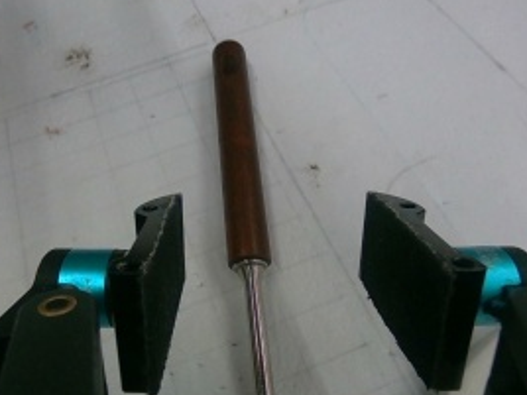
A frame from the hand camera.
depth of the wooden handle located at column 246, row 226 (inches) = 7
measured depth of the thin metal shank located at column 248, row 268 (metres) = 0.16
